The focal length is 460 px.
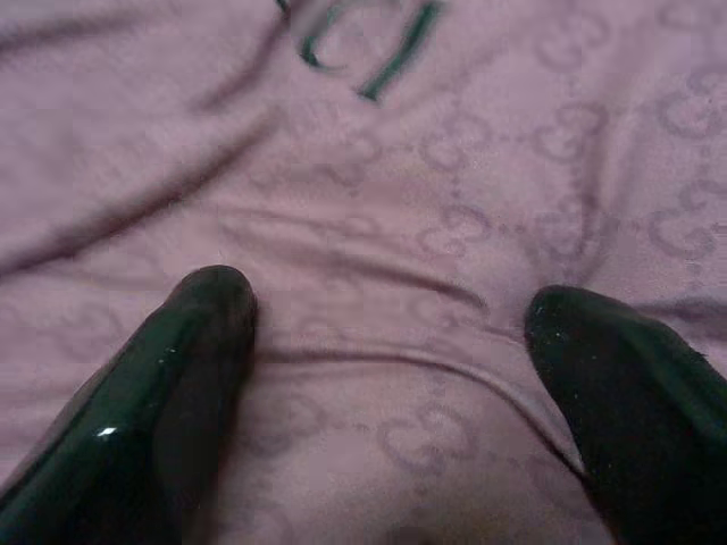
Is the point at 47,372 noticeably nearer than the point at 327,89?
Yes

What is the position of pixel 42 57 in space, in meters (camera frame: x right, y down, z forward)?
(-0.116, -0.077, 0.165)

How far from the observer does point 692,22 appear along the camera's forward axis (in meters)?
0.110

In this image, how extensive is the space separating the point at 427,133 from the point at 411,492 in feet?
0.263

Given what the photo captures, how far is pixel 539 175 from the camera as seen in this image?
10.8 centimetres

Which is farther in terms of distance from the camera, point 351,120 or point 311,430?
point 351,120

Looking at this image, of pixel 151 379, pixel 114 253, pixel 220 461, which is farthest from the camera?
pixel 114 253

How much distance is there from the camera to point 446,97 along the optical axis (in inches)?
4.60

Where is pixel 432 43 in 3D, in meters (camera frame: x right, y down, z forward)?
(0.018, -0.060, 0.122)

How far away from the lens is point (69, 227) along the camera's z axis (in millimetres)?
109

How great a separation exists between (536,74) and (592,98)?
0.015m

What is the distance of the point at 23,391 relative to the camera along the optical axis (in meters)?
0.091

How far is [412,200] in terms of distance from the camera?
11.0 centimetres

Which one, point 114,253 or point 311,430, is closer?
point 311,430

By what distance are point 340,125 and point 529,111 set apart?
0.047 m

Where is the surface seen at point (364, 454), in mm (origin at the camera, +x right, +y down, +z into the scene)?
(0, 33, 82)

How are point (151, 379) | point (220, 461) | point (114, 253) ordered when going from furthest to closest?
point (114, 253)
point (220, 461)
point (151, 379)

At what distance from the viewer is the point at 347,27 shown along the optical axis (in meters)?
0.137

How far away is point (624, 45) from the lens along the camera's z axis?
111 millimetres

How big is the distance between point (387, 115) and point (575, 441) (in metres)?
0.084

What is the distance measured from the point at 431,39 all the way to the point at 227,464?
11.3cm

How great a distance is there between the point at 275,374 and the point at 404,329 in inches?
1.13

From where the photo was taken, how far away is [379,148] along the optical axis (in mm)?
113
